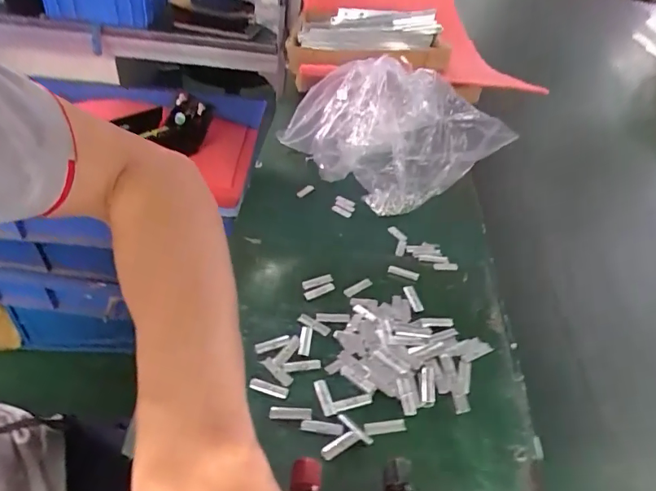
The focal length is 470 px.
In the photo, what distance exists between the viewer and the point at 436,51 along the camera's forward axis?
0.58 metres

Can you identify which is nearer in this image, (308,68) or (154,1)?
(308,68)

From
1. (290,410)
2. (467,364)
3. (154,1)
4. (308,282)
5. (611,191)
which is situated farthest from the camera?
(611,191)

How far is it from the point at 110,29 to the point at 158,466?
0.77 metres

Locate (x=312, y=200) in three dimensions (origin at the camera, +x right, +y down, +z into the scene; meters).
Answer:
(-0.018, -0.055, 0.562)

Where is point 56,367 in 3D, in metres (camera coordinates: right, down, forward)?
(-0.662, 0.297, 1.136)

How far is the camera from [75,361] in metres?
1.14

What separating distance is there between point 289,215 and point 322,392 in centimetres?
25.0

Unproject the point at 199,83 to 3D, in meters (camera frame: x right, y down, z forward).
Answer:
(-0.310, -0.393, 1.125)

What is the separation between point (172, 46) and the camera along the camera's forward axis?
0.76 meters

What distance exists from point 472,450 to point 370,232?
0.837 ft

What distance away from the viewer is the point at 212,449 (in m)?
0.19

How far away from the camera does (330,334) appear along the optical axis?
0.41m

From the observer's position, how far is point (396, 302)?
44.4 centimetres

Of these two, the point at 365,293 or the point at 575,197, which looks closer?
the point at 365,293

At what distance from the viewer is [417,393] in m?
0.38

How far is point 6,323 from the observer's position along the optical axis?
1066mm

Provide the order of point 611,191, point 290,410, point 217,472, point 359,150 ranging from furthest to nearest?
point 611,191
point 359,150
point 290,410
point 217,472

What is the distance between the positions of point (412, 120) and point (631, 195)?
114.2 centimetres

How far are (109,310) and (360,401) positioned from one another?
714 mm

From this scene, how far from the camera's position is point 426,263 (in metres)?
0.49

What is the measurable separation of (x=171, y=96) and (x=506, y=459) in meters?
0.79
